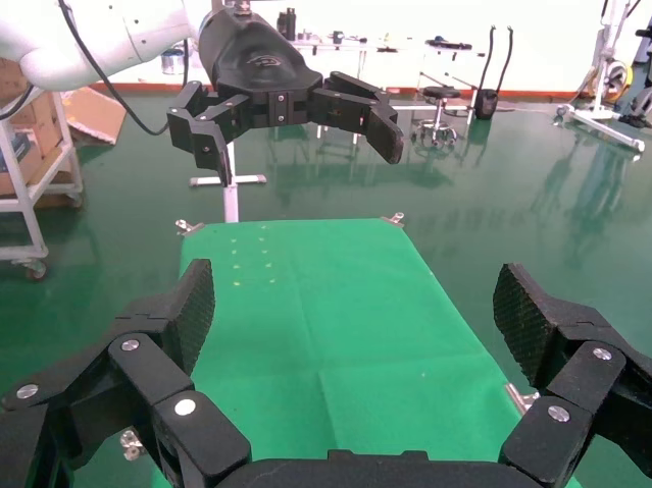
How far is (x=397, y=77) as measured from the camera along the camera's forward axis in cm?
272.3

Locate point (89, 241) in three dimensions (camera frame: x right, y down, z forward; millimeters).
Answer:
(-861, -7, 1617)

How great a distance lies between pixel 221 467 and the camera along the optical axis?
0.069 metres

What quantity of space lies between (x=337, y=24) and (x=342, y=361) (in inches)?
90.70

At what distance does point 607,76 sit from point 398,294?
260.3cm

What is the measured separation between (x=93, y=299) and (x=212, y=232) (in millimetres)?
519

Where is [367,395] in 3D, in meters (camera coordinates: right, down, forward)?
(0.067, 0.243, 0.708)

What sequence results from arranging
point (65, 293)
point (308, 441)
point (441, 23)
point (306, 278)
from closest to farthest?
point (308, 441) → point (306, 278) → point (65, 293) → point (441, 23)

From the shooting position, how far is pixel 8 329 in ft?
4.101

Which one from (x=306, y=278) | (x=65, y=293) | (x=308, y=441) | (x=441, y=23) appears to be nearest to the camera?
(x=308, y=441)

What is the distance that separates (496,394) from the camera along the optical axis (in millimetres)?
702

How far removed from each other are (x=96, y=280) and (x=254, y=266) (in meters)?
0.717

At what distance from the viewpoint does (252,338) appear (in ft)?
2.684

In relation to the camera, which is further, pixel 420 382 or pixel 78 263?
pixel 78 263

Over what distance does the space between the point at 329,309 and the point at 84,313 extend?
0.840 m

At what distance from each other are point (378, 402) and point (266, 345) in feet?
0.747

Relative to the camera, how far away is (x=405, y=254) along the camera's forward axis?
104.2cm

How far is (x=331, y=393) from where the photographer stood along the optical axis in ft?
2.334

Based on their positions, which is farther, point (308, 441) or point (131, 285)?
point (131, 285)

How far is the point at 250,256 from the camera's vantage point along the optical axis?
1051 mm

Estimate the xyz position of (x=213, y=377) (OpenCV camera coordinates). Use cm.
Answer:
(-18.8, 22.4, 74.1)

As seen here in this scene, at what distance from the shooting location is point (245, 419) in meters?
0.674

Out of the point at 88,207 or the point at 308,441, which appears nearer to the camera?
the point at 308,441
